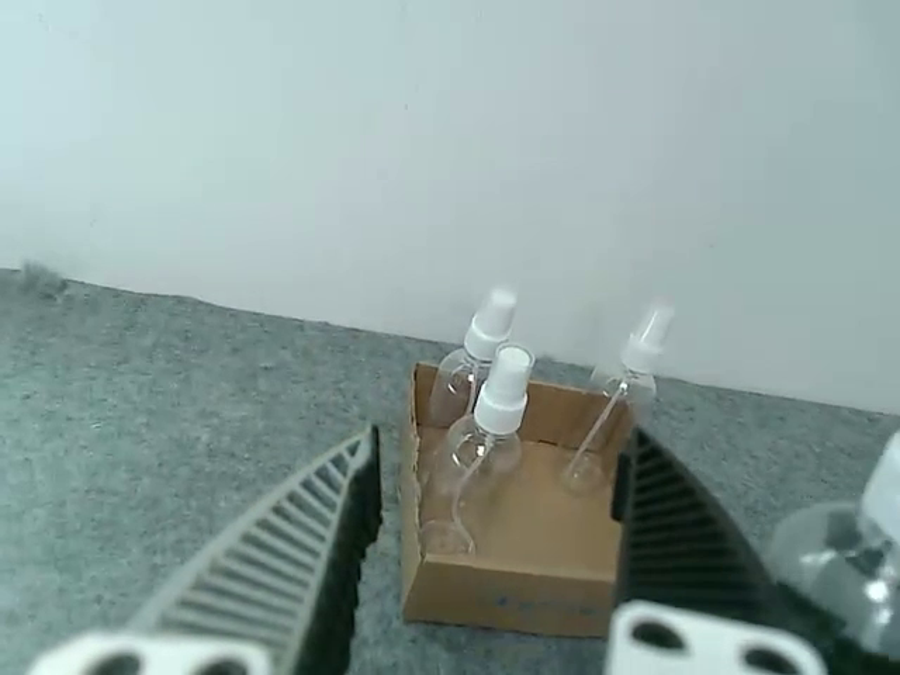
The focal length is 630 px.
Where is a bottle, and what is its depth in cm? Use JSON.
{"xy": [480, 453], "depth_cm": 31.6}
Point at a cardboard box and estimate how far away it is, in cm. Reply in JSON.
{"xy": [542, 575], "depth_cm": 30.4}
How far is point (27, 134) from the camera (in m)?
0.432
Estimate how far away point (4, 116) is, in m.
0.424
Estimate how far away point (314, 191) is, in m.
0.471
